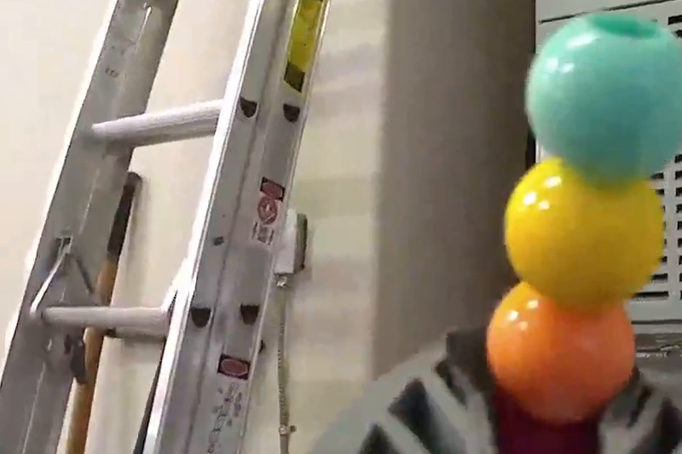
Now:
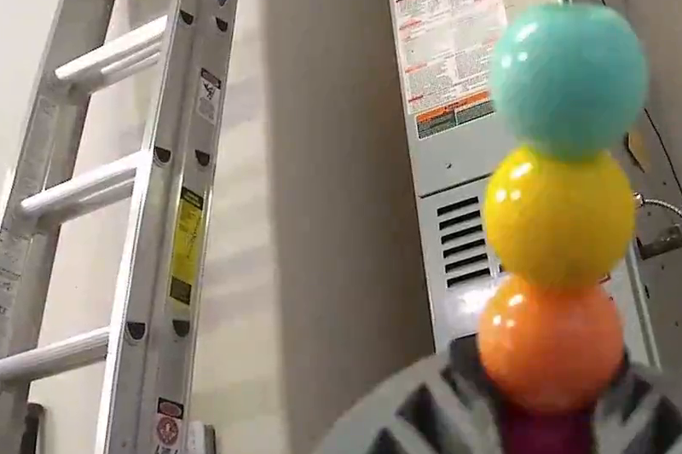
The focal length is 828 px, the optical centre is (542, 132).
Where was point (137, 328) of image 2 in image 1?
[249, 106]
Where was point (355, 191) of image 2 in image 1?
[469, 10]
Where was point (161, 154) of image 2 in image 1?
out of view
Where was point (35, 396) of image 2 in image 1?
[136, 164]
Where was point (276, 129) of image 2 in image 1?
out of view
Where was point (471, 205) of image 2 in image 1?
hidden
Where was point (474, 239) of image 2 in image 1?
hidden
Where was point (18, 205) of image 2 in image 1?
out of view
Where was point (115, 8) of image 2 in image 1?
out of view
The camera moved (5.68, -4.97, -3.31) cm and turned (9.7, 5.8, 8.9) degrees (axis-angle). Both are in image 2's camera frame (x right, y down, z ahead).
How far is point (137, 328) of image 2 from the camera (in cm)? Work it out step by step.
Match in image 1: (249, 106)
Lens distortion: too large to triangulate
Depth ≈ 115.3 cm
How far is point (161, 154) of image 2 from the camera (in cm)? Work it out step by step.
Match in image 1: out of view, so can't triangulate
Depth ≈ 131.8 cm
